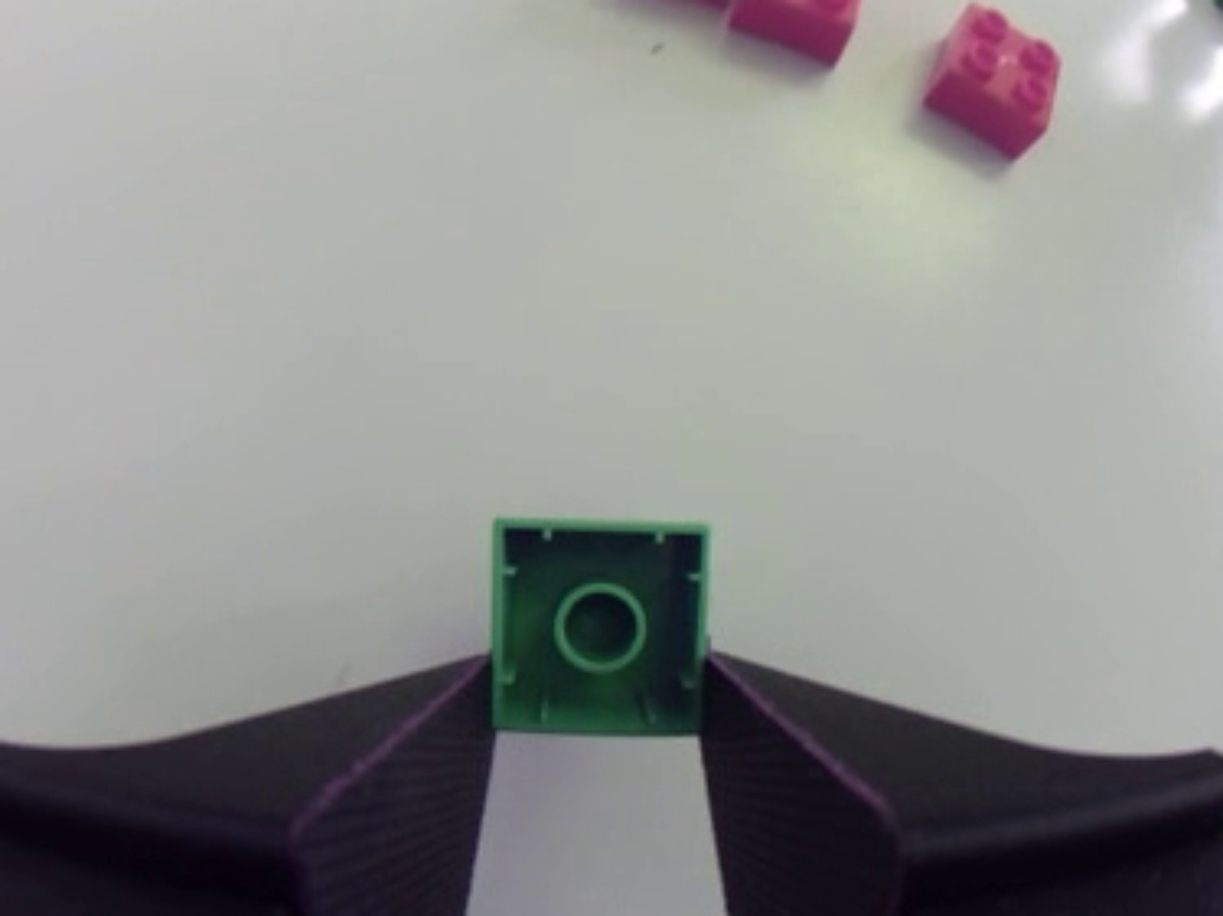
Ranking the red square at pixel (999,63) and the small green brick at pixel (601,581) by depth, the farther comes out as the red square.
A grasp on the small green brick at pixel (601,581) requires a jaw opening of about 3.2 centimeters.
